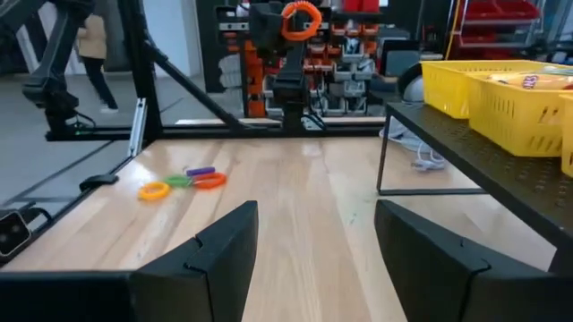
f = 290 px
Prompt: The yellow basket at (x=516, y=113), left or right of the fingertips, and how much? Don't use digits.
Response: Right by seventeen centimetres

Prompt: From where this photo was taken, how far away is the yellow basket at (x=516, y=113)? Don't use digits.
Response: Twenty-three centimetres

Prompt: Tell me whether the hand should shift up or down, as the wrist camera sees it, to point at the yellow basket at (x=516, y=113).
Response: Up

